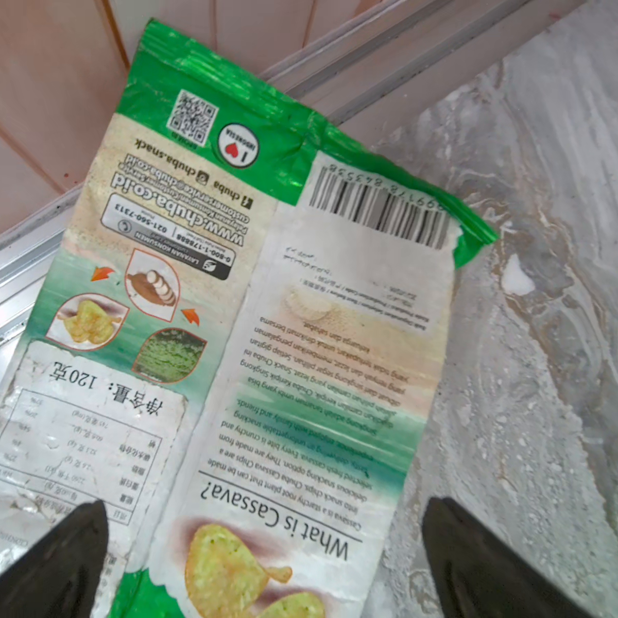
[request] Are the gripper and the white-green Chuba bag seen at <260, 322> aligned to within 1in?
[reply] Yes
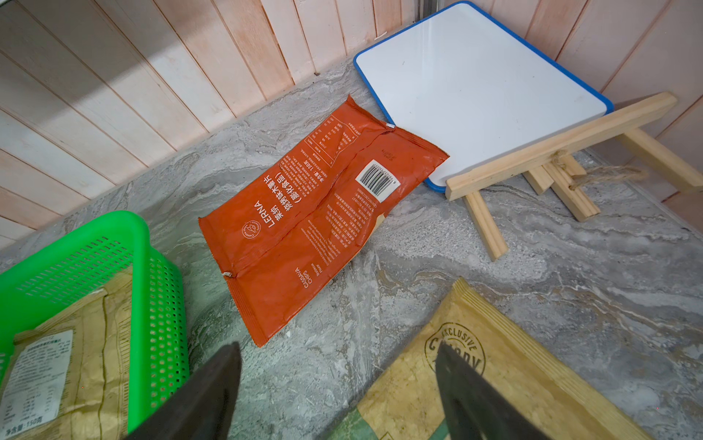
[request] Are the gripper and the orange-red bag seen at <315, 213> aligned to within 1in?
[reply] No
